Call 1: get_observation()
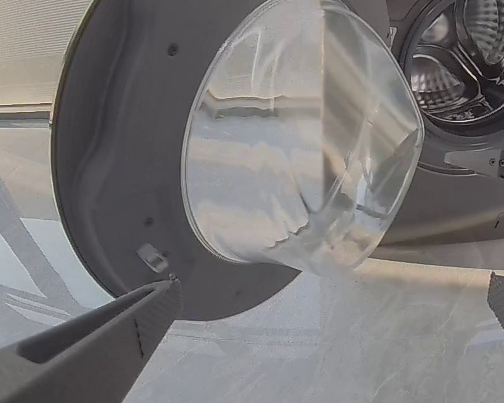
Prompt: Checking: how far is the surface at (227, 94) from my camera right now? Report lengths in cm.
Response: Close to 23.6 cm.

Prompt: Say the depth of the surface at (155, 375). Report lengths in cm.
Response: The surface at (155, 375) sits about 62.5 cm away.

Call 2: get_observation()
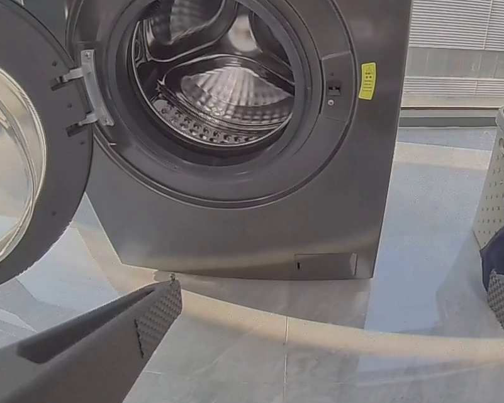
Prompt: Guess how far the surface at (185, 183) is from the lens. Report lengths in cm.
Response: Approximately 59.1 cm.

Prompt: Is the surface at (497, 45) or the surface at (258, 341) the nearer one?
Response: Closer: the surface at (258, 341)

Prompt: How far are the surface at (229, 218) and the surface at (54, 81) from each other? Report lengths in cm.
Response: 37.2 cm or so.

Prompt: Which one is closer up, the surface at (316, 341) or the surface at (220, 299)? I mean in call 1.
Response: The surface at (220, 299).

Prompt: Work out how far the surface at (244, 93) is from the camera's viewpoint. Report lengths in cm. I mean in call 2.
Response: Close to 71.4 cm.

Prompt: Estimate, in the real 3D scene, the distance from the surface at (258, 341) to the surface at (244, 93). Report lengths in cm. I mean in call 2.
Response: Somewhere around 52.4 cm.

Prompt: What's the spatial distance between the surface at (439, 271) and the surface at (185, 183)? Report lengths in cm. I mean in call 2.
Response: 59.1 cm or so.

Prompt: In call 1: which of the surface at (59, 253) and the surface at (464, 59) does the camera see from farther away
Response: The surface at (59, 253), it's more distant.

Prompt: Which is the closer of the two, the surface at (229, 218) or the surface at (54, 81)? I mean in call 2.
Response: The surface at (54, 81) is nearer.

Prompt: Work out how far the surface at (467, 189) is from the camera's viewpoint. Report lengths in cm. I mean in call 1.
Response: Roughly 60.4 cm.

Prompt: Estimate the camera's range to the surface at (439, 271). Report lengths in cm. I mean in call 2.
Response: The depth is 69.7 cm.

